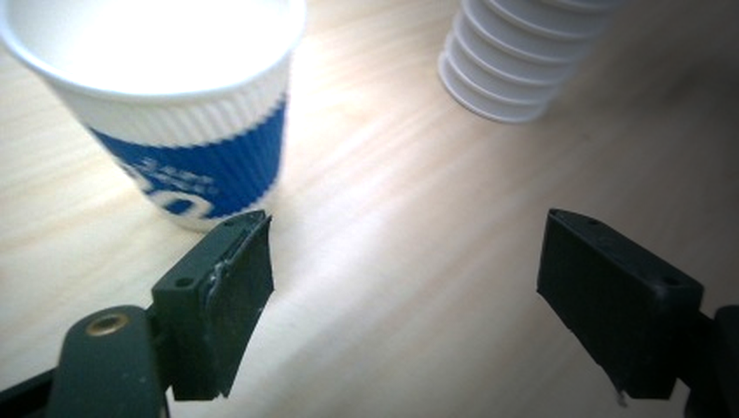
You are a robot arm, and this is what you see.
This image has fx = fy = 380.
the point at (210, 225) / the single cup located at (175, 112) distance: 7.1 cm
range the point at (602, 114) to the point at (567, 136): 4.3 cm
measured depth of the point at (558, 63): 20.7 cm
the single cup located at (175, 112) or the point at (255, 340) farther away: the point at (255, 340)
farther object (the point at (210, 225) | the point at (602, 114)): the point at (602, 114)
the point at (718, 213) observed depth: 23.2 cm
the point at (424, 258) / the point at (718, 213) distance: 19.7 cm
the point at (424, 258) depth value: 18.3 cm
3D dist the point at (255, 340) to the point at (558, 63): 20.8 cm
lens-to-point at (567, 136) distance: 24.6 cm
